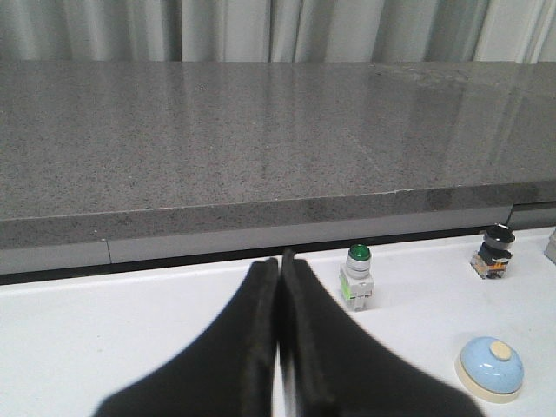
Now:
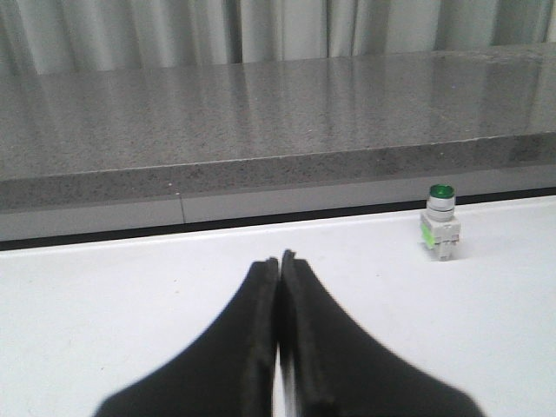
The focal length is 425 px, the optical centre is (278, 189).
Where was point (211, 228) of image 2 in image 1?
[140, 267]
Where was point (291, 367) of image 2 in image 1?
on the gripper
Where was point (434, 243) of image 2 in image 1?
[350, 297]
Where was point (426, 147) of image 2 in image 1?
[351, 198]
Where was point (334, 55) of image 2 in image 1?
[275, 59]
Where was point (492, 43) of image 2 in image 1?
[425, 58]
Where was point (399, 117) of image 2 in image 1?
[329, 156]
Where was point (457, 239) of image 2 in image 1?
[370, 294]
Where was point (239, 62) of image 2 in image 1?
[177, 59]
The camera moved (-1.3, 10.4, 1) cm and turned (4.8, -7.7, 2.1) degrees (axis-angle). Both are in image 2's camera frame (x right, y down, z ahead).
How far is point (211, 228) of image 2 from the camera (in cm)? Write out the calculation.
In image 1: (140, 267)
Lens distortion: small
Corrected for the turn = (140, 267) rotated by (-4.8, 7.7, -2.1) degrees = (202, 305)
Parallax in y = 305 - 228 = 77 px
Pixels from centre = 305 - 189 = 116 px
Depth = (focal length * move down - pixels from centre * move ahead) / parallax = (425 * 10.4 - 116 * 1) / 77 = (4420 - 116) / 77 = 4304 / 77 = 55.9 cm
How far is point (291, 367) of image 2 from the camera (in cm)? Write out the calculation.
In image 1: it moves with the camera, so can't triangulate
Depth: about 8.9 cm
